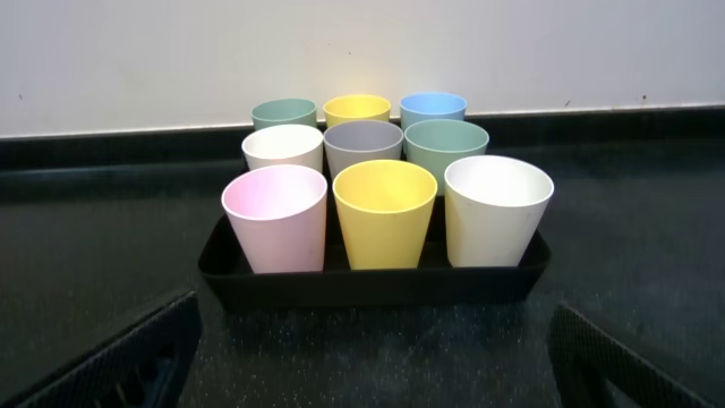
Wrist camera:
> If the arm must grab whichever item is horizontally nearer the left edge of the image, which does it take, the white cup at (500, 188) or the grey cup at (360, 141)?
The grey cup
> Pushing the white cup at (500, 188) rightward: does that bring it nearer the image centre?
No
